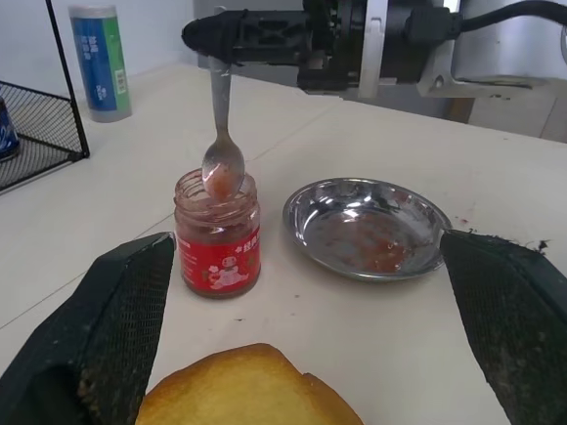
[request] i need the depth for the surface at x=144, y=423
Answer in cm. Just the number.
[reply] 18
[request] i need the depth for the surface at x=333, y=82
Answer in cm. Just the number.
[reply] 22
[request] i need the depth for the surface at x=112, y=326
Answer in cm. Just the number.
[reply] 6
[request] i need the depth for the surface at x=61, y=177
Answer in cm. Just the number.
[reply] 40
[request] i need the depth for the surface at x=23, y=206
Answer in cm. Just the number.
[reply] 36
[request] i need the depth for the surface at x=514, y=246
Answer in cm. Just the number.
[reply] 8
